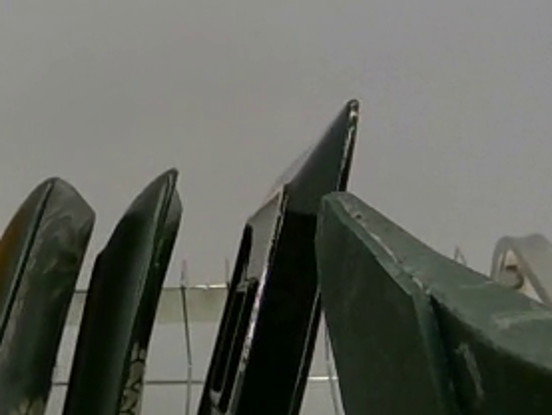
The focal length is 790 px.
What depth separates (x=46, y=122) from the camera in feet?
1.88

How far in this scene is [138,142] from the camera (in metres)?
0.59

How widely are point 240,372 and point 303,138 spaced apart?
1.026 feet

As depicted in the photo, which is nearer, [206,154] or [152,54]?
[152,54]

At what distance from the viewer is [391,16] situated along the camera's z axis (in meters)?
0.58

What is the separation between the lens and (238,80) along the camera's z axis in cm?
58.4

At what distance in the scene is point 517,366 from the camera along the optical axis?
0.07m

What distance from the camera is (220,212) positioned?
63.5cm

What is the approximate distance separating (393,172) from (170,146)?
0.591 feet

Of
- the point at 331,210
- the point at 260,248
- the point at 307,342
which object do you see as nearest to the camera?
the point at 331,210

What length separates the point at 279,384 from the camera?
1.030 ft

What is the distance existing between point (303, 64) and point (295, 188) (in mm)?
268

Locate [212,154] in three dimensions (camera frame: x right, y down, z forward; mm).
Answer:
(-50, -41, 609)

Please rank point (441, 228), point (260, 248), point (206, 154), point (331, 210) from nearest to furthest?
point (331, 210), point (260, 248), point (206, 154), point (441, 228)

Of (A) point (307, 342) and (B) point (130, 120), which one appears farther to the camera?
(B) point (130, 120)

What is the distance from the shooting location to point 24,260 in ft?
1.07

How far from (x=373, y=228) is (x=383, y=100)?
0.50 meters

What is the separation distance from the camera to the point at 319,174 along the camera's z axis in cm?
32.7

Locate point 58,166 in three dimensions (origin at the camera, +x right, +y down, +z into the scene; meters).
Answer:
(-0.168, -0.031, 0.591)

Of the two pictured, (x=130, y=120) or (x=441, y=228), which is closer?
(x=130, y=120)

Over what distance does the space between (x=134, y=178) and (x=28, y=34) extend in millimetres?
140

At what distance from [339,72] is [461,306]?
1.691 feet

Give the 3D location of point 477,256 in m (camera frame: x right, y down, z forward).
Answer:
(0.167, 0.039, 0.700)
